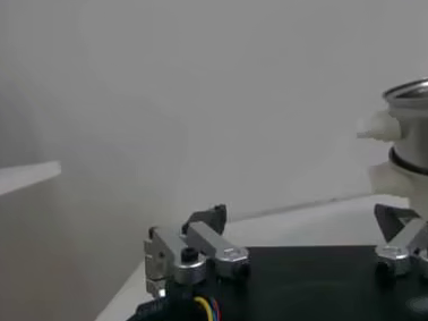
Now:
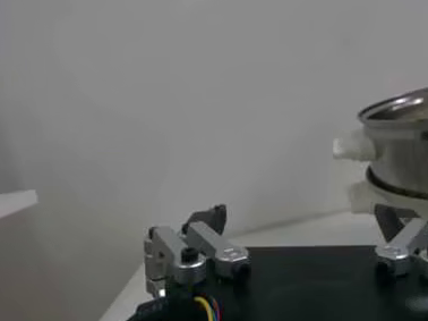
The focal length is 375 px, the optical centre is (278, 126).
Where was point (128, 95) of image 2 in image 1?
[148, 74]
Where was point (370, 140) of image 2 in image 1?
[396, 119]
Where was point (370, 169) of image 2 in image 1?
[394, 150]
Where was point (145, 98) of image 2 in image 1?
[165, 77]
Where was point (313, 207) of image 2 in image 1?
[329, 191]
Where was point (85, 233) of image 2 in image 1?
[104, 209]
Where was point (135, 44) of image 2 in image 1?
[156, 23]
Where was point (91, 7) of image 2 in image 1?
out of view
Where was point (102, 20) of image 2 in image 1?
out of view
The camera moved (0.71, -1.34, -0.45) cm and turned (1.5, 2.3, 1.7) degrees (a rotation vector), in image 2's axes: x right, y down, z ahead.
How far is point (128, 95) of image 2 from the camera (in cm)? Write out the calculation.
Same point in image 1: (148, 74)
Lens distortion: small
Without the rotation = (148, 74) rotated by (-1.5, -2.3, -1.7) degrees = (130, 87)
Disparity in y = 87 − 95 = -8 px, too small to triangulate
Depth by eye ≈ 71.0 cm
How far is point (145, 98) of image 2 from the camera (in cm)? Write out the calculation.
Same point in image 1: (165, 77)
Lens distortion: small
Without the rotation = (165, 77) rotated by (-1.5, -2.3, -1.7) degrees = (147, 90)
Disparity in y = 90 − 98 = -8 px, too small to triangulate
Depth by eye ≈ 71.1 cm
